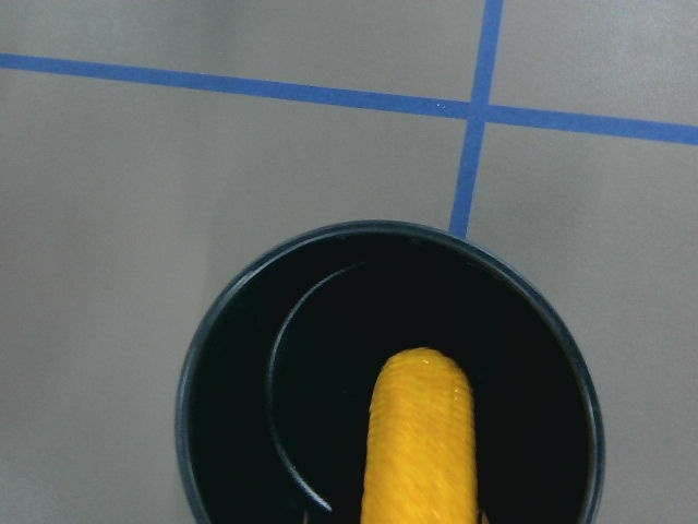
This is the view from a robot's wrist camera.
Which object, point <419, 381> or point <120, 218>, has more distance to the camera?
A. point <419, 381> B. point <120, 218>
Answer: B.
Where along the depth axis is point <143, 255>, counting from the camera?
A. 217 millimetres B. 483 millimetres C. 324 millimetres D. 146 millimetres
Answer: C.
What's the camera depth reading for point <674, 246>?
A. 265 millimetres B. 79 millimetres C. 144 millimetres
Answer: A.
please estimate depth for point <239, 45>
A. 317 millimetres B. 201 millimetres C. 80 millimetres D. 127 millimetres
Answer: A.
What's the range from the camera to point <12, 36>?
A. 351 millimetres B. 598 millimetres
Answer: A.
